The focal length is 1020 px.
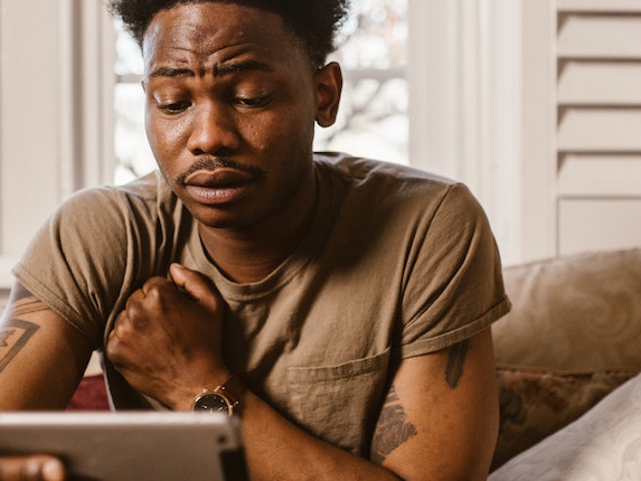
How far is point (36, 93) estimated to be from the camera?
7.24ft

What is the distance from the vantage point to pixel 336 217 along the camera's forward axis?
1.40 meters

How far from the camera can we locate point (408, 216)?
4.55 feet

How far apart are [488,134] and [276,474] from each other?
127 cm

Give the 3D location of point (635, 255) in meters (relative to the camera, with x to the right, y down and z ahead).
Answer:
(0.57, 0.03, 1.91)

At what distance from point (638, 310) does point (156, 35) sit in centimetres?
99

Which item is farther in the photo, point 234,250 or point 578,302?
point 578,302

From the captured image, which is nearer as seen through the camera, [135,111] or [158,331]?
[158,331]

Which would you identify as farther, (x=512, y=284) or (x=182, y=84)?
(x=512, y=284)

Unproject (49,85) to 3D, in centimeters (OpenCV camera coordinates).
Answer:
(-60, -34, 221)

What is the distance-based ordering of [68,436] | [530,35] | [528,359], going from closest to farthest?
[68,436]
[528,359]
[530,35]

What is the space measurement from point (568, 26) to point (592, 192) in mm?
336

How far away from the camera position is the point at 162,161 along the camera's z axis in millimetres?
1299

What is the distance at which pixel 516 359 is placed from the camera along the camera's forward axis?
5.77ft

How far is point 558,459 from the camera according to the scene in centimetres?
148

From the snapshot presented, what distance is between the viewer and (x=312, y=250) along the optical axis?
138 cm

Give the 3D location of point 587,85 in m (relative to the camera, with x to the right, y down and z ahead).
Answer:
(0.53, -0.31, 2.08)

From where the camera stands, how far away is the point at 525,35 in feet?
6.83

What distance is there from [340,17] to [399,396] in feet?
1.79

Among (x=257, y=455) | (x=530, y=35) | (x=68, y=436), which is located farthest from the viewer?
(x=530, y=35)

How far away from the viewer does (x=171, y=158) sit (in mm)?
1284

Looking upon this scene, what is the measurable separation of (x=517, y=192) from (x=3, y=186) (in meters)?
1.11

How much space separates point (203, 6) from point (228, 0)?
34mm
